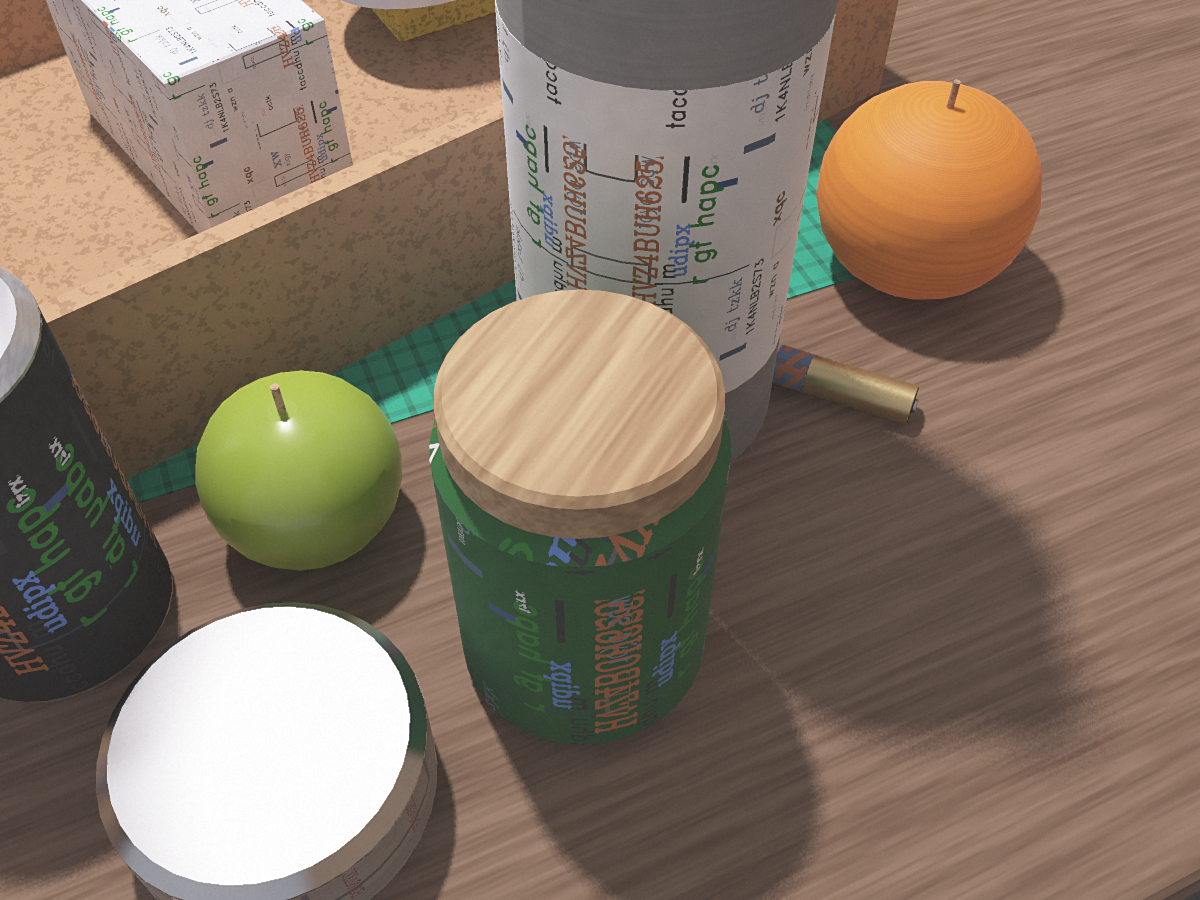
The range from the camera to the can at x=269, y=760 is 30.5cm.
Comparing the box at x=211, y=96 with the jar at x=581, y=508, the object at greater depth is the box.
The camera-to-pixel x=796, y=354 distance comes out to 42.2cm.
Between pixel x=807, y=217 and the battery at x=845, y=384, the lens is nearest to the battery at x=845, y=384.
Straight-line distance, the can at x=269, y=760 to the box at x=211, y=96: 23.9cm.
